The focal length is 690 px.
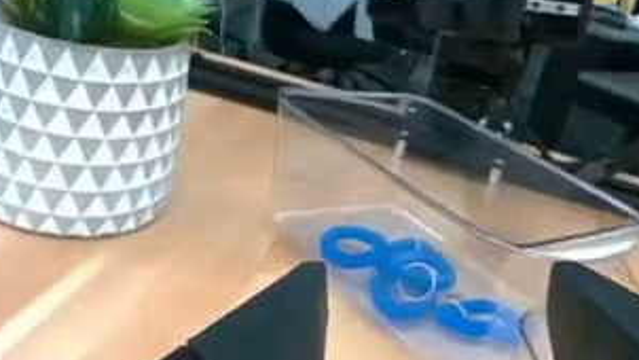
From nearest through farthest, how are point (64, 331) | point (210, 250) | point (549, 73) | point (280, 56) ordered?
point (64, 331) < point (210, 250) < point (549, 73) < point (280, 56)

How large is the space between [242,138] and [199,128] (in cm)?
4.3

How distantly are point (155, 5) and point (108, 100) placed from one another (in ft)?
0.21

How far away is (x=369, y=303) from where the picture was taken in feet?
1.48

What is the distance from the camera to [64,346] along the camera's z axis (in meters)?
0.35

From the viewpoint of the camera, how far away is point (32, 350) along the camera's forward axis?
34.7 centimetres

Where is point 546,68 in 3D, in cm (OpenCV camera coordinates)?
(40.8, -19.9, 119.2)

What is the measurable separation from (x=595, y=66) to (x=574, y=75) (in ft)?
0.17

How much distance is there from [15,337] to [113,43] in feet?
0.57

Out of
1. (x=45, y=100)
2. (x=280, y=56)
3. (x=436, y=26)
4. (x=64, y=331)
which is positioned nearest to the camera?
(x=64, y=331)

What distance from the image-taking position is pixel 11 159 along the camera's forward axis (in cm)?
42.6

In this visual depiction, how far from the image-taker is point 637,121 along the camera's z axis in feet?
3.59

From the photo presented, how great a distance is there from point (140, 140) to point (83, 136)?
0.04 meters

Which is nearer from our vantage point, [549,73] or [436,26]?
[436,26]

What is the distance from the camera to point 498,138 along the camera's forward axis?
1.770ft

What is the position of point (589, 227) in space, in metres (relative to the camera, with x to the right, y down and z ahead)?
(0.192, 0.034, 0.473)

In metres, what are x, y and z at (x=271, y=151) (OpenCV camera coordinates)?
(-0.044, -0.028, 0.669)

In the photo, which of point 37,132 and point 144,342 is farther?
point 37,132

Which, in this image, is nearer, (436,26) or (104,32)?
(104,32)

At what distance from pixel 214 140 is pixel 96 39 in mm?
253

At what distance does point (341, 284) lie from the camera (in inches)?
18.30

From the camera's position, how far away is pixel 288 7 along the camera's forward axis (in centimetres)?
333.2

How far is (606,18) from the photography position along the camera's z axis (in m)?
1.21
